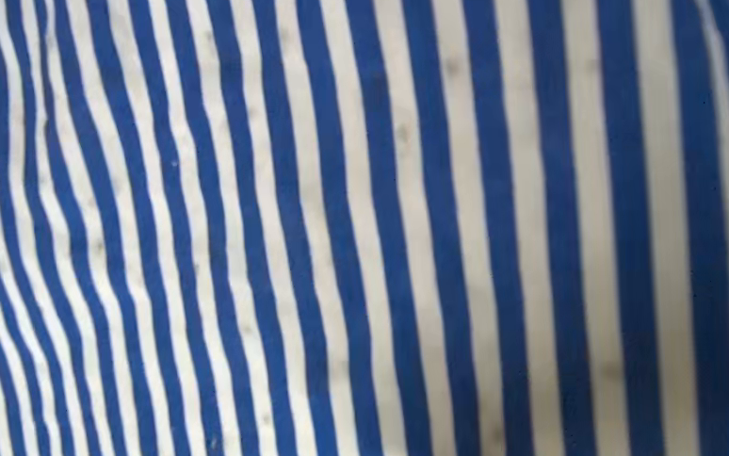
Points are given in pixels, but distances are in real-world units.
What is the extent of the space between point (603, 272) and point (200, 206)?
74 millimetres

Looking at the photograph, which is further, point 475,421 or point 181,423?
point 181,423

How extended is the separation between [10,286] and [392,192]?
10.2 cm

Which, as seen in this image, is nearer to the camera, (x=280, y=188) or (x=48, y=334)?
(x=280, y=188)

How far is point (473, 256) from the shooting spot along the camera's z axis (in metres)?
0.108

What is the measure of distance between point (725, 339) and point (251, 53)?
8.7 centimetres

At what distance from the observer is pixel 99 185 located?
133mm

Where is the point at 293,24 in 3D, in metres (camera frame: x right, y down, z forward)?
(-0.013, -0.034, 0.112)

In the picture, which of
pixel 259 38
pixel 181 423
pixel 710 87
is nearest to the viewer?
pixel 710 87

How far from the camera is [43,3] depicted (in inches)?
5.10

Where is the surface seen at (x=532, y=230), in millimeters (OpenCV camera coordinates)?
(25, 0, 104)

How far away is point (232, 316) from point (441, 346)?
0.043 m

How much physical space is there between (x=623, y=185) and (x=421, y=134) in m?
0.031

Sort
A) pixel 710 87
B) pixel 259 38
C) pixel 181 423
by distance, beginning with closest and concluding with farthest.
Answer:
1. pixel 710 87
2. pixel 259 38
3. pixel 181 423

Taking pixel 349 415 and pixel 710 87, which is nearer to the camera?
pixel 710 87

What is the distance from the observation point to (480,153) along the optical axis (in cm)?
10.5

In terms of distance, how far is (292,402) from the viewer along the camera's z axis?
4.91 inches

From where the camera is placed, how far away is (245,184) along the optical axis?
0.395ft

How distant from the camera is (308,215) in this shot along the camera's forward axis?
0.117m

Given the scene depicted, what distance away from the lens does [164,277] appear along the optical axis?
0.131m

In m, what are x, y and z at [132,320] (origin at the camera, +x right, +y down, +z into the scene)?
(-0.053, 0.020, 0.136)

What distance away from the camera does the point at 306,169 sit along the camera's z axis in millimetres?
116
